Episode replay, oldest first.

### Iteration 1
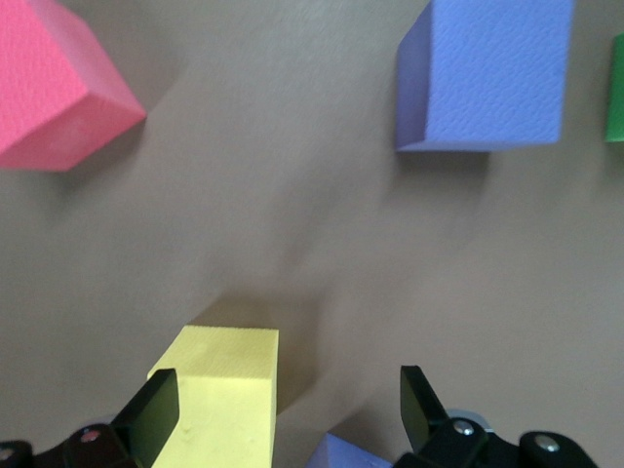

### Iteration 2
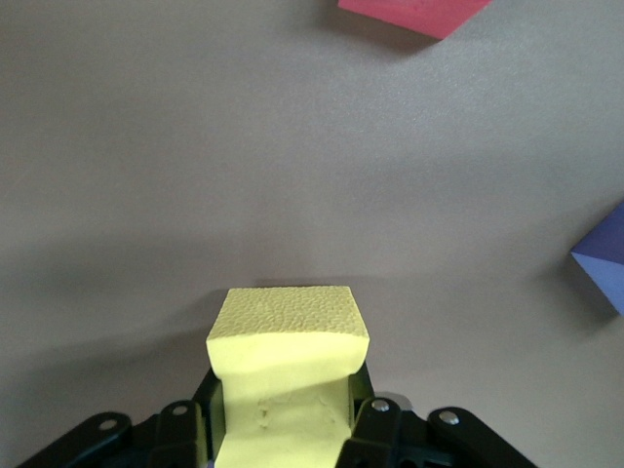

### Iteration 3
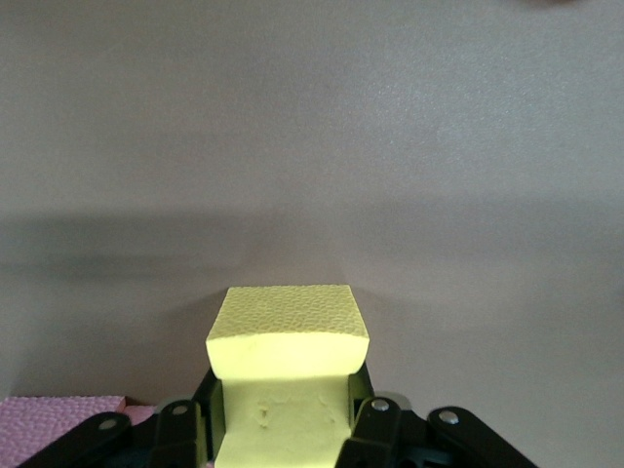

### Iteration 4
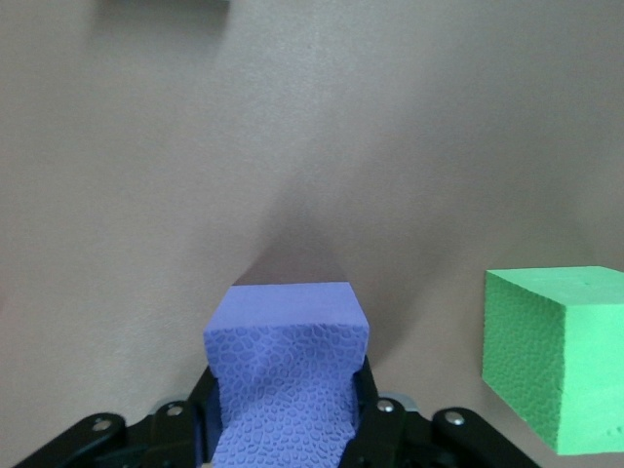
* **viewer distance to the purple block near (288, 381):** 137 mm
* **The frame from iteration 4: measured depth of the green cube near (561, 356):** 140 mm
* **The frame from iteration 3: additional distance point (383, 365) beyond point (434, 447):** 95 mm
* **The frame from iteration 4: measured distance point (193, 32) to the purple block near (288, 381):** 158 mm
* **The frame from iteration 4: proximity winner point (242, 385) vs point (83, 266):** Point (242, 385)
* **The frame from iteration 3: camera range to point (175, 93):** 172 mm
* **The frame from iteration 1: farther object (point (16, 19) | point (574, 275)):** Point (574, 275)
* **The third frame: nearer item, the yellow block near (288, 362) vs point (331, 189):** The yellow block near (288, 362)
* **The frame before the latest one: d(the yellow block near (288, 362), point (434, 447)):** 52 mm
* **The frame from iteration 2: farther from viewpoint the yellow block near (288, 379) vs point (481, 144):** Point (481, 144)
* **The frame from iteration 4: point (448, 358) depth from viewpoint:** 198 mm
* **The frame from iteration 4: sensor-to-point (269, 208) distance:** 185 mm
